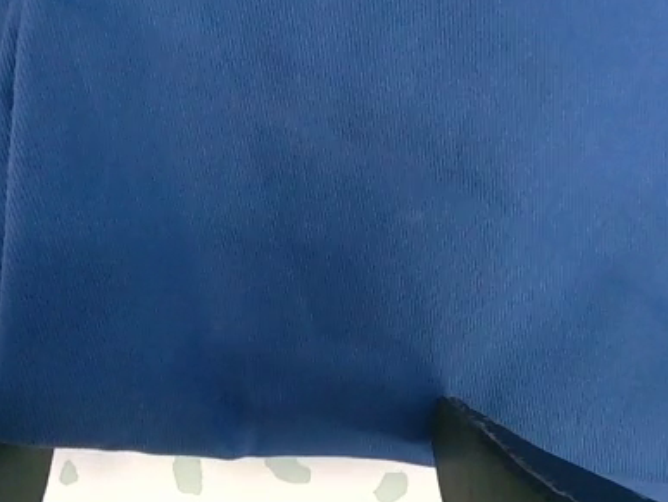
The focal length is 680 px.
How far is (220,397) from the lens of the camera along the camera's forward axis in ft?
0.479

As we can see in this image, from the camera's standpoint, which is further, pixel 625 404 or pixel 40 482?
pixel 625 404

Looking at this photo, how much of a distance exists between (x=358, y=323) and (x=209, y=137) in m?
0.051

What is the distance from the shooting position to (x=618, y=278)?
0.153m

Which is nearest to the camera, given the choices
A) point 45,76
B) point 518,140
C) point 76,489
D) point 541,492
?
point 541,492

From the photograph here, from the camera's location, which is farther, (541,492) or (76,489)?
(76,489)

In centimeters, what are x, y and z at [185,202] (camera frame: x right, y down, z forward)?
(-3.0, -1.0, 13.6)

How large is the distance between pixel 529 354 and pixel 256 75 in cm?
8.5

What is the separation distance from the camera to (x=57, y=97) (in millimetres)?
122

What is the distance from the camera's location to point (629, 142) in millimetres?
145

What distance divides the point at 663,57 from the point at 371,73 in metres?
0.058

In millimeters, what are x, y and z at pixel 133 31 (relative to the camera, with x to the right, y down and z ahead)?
(-37, -41, 125)

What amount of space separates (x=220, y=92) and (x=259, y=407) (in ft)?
0.226

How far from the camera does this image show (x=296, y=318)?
0.147 m

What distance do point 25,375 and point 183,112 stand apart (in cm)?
6.0

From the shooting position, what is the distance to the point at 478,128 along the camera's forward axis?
0.140 meters

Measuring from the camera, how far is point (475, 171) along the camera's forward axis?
0.469 feet

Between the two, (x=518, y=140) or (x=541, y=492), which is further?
(x=518, y=140)

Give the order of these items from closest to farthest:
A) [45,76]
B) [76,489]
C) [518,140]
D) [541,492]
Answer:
[541,492] < [45,76] < [518,140] < [76,489]

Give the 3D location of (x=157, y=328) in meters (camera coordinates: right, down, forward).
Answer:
(-0.037, 0.016, 0.137)

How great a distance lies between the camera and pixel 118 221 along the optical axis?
13.1cm

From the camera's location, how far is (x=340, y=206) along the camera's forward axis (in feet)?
0.467
